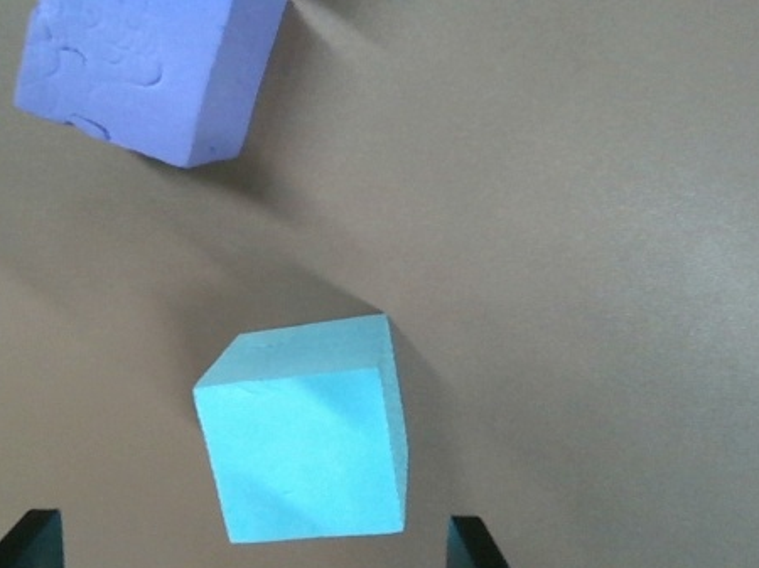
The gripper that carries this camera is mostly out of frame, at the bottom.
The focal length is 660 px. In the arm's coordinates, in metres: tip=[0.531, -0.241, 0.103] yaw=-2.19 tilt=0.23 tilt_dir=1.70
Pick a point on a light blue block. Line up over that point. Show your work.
Light blue block: pixel (301, 413)
Going straight down, the gripper lands at: (291, 457)
Error right in the image ~ 0.003 m
Error up in the image ~ 0.016 m
Image right, in the arm's axes = (cos(yaw), sin(yaw)) = (cos(-2.19), sin(-2.19)) = (-0.580, -0.814)
Image up, in the arm's axes = (-sin(yaw), cos(yaw)) = (0.814, -0.580)
Move = error right * image right + error up * image up = 0.003 * (-0.580, -0.814) + 0.016 * (0.814, -0.580) = (0.011, -0.012) m
Goal = tip + move = (0.531, -0.241) + (0.011, -0.012) = (0.542, -0.253) m
Distance to move = sqrt(0.011**2 + (-0.012)**2) = 0.016 m
Lined up before moving (within 0.02 m)? 0.016 < 0.02, so yes
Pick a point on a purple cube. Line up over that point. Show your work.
Purple cube: pixel (154, 24)
Going straight down, the gripper lands at: (291, 457)
Error right in the image ~ -0.037 m
Error up in the image ~ 0.132 m
Image right, in the arm's axes = (cos(yaw), sin(yaw)) = (cos(-2.19), sin(-2.19)) = (-0.580, -0.814)
Image up, in the arm's axes = (-sin(yaw), cos(yaw)) = (0.814, -0.580)
Move = error right * image right + error up * image up = -0.037 * (-0.580, -0.814) + 0.132 * (0.814, -0.580) = (0.129, -0.046) m
Goal = tip + move = (0.531, -0.241) + (0.129, -0.046) = (0.660, -0.287) m
Distance to move = sqrt(0.129**2 + (-0.046)**2) = 0.137 m
Lined up before moving (within 0.02 m)? 0.137 >= 0.02, so no
